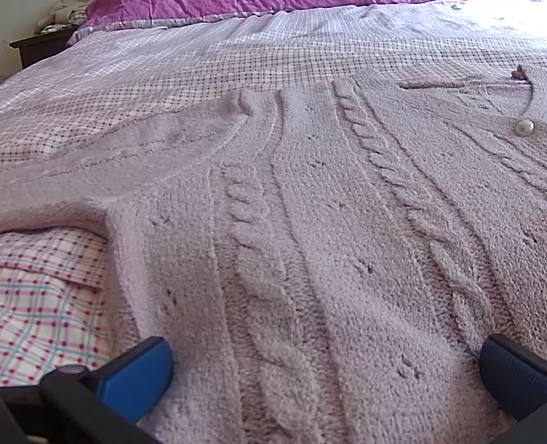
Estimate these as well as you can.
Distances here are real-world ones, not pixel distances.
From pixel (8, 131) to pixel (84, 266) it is 13 inches.
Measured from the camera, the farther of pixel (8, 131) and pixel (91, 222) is pixel (8, 131).
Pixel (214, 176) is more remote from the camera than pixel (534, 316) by 5 inches.
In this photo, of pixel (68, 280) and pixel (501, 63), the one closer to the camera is pixel (68, 280).
